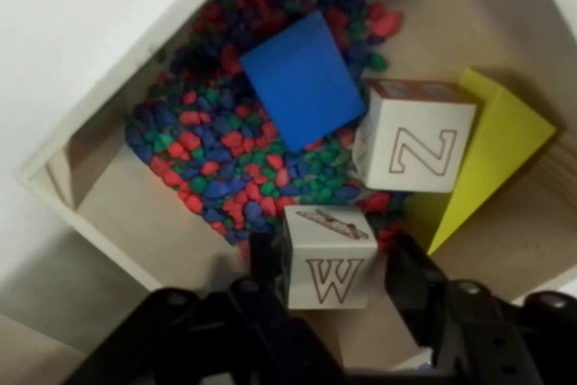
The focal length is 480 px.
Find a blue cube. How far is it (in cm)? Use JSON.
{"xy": [295, 66], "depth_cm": 15.0}
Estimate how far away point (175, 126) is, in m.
0.180
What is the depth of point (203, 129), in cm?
17.8
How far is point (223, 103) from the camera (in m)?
0.171
